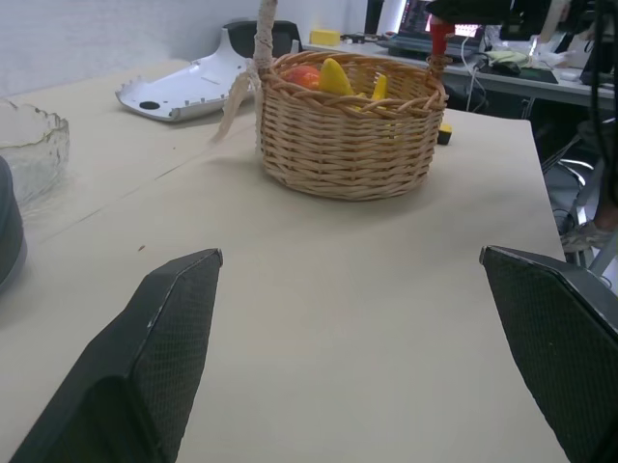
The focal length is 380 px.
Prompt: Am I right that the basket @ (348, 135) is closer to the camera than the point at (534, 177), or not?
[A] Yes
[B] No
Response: A

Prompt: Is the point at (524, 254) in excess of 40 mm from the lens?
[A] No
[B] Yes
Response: B

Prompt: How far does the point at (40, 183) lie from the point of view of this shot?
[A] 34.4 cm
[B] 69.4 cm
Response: A

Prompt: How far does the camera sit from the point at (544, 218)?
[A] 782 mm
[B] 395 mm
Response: B

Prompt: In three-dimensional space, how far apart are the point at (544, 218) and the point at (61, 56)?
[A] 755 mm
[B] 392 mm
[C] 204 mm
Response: A

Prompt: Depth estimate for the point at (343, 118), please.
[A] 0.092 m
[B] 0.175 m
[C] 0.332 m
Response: C

